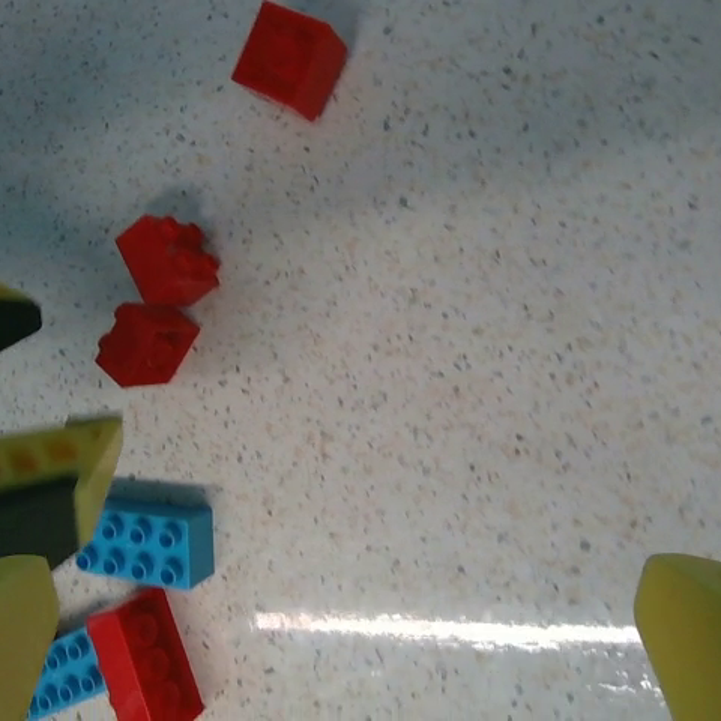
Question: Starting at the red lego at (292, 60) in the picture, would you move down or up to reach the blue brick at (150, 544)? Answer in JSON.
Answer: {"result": "down"}

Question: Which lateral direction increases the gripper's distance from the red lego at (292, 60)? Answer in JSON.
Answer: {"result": "right"}

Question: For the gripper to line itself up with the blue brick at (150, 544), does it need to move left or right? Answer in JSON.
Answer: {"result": "left"}

